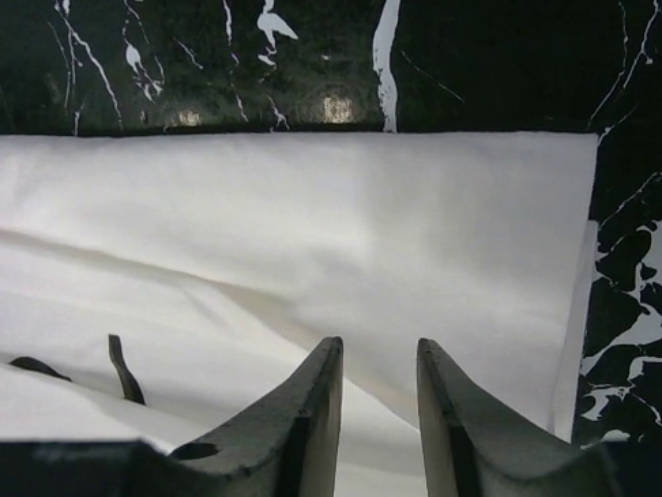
Say the depth of the white cloth at pixel (222, 253).
[1] 20.4 cm [2] 33.9 cm
1
I need to center on the white cloth at pixel (222, 253). Shift left or right?
[1] right [2] left
2
